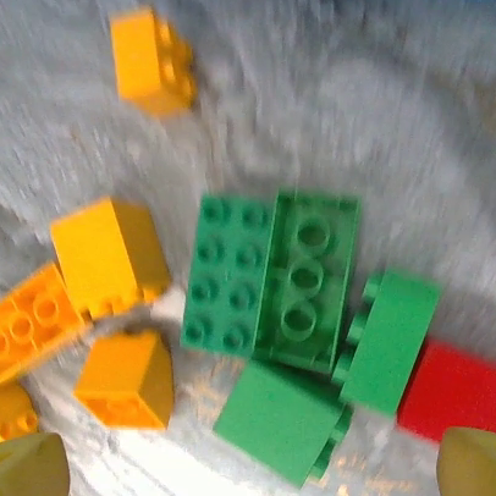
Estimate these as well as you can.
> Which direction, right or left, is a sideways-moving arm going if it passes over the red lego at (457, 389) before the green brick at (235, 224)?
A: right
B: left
B
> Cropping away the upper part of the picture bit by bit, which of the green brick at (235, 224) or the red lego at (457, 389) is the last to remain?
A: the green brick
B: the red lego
B
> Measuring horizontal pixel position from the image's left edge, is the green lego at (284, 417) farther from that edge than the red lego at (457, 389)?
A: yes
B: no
B
